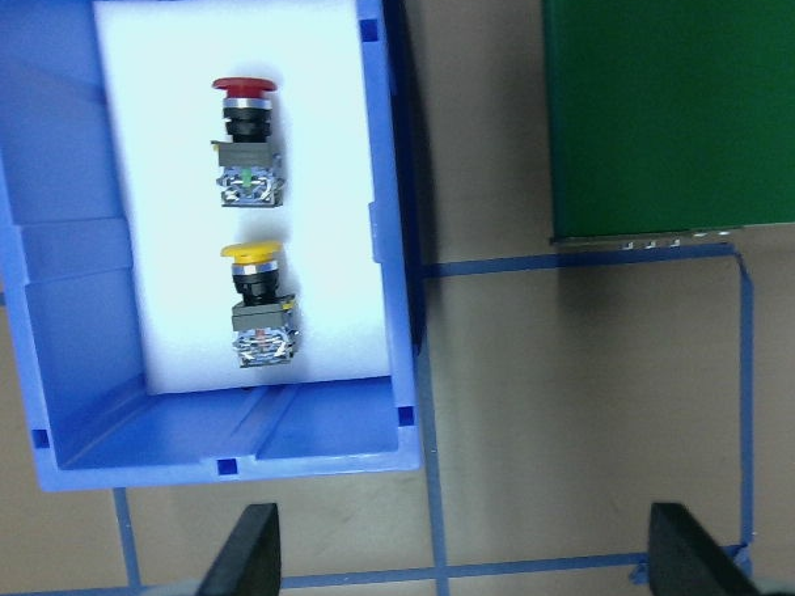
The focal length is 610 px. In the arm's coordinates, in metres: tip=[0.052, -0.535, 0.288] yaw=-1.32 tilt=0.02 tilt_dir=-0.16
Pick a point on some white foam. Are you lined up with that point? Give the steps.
White foam: pixel (166, 51)
Where the gripper would land: (439, 337)
Gap right in the picture ≈ -0.170 m
Gap up in the picture ≈ 0.195 m
Picture right, in the arm's axes = (cos(yaw), sin(yaw)) = (cos(-1.32), sin(-1.32)) = (0.248, -0.969)
Picture up, in the arm's axes = (-sin(yaw), cos(yaw)) = (0.969, 0.248)
Move = gap right × picture right + gap up × picture up = -0.170 × (0.248, -0.969) + 0.195 × (0.969, 0.248) = (0.147, 0.213) m
Target = tip + move = (0.052, -0.535) + (0.147, 0.213) = (0.199, -0.322) m
Length of the move = √(0.147² + 0.213²) = 0.259 m
Lined up (within 0.02 m)? 0.259 ≥ 0.02, so no
